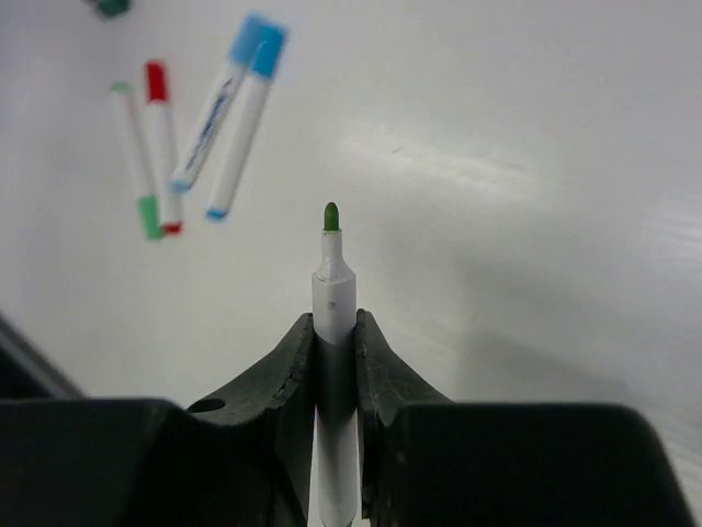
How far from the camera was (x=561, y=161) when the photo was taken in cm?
18.7

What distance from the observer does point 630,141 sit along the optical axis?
0.174 metres

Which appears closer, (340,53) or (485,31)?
(485,31)

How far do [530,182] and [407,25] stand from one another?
0.102 metres

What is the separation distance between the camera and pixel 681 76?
16.5cm

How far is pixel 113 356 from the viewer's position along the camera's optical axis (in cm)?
34.6

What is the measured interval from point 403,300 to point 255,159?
0.419 feet

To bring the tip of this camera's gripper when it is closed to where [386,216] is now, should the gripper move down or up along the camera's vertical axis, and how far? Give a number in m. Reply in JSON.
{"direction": "up", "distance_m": 0.045}

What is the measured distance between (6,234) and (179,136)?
0.857ft

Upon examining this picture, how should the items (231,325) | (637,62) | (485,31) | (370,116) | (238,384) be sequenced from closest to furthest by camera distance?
(238,384) → (637,62) → (485,31) → (370,116) → (231,325)

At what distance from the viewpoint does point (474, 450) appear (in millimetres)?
32

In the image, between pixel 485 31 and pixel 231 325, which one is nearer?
pixel 485 31

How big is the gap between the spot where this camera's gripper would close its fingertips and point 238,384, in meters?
0.065

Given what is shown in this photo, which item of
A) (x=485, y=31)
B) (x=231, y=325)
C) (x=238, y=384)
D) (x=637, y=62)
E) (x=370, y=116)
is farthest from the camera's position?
(x=231, y=325)

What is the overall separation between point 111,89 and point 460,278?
30.6cm

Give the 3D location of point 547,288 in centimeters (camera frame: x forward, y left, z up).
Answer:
(19.1, -8.6, -0.9)

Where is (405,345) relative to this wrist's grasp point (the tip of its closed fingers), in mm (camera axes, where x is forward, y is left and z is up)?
(76, -32, -21)

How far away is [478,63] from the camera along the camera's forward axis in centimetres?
20.2

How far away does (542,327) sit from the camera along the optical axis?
0.193m

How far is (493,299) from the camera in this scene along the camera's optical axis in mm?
202

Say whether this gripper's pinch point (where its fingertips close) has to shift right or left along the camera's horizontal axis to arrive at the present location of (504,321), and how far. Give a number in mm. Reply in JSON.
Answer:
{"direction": "right", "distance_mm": 75}

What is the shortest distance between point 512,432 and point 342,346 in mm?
95

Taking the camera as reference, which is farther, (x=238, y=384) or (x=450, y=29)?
(x=450, y=29)

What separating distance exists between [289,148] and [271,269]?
0.073 metres

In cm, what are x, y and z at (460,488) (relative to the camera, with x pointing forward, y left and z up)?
(3.0, -0.7, -1.5)

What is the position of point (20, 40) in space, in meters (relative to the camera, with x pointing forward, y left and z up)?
(0.396, 0.307, 0.209)

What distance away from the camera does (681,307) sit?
168 mm
